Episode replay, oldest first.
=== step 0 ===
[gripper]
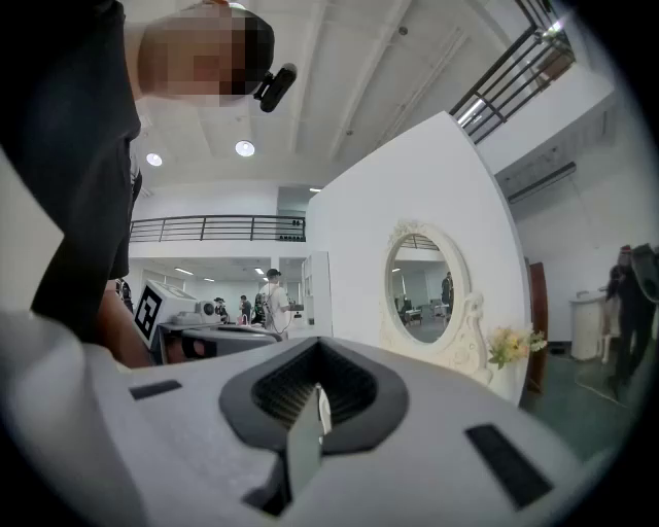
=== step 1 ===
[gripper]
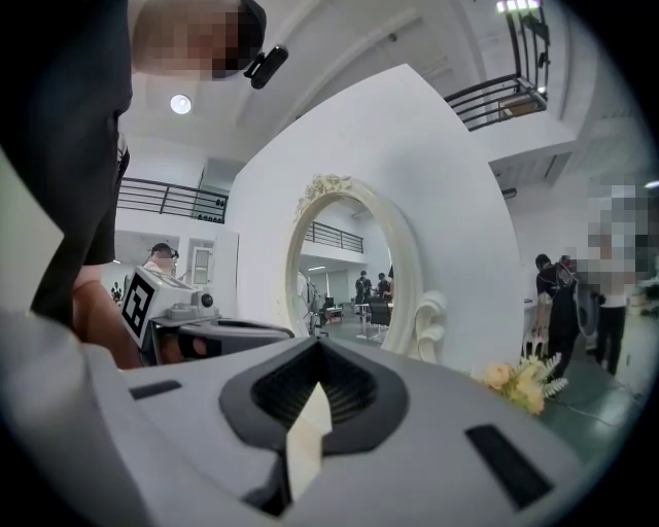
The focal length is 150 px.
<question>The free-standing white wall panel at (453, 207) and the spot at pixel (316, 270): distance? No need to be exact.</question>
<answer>0.5m</answer>
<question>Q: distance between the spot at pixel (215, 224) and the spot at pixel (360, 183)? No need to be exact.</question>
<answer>Straight line: 3.8m.</answer>
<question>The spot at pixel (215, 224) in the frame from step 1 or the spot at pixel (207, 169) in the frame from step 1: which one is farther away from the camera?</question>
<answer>The spot at pixel (207, 169) in the frame from step 1 sits farther back.</answer>
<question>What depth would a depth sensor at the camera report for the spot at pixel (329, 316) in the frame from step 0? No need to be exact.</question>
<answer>2.1m from the camera.</answer>
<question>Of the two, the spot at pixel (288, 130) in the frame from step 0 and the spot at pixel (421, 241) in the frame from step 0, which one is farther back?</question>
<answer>The spot at pixel (288, 130) in the frame from step 0, it's more distant.</answer>
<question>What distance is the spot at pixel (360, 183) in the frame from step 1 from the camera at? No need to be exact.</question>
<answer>Close to 0.4m.</answer>
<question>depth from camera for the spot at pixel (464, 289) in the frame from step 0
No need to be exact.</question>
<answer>Roughly 0.5m.</answer>
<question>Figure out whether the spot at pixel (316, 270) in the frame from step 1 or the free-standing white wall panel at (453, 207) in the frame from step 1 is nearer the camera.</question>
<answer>Closer: the free-standing white wall panel at (453, 207) in the frame from step 1</answer>
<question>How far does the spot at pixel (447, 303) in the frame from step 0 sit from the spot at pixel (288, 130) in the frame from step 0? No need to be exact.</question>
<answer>About 5.5m, straight-line.</answer>
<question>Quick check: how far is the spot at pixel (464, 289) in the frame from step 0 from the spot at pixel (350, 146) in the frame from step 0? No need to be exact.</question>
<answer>Close to 5.7m.</answer>
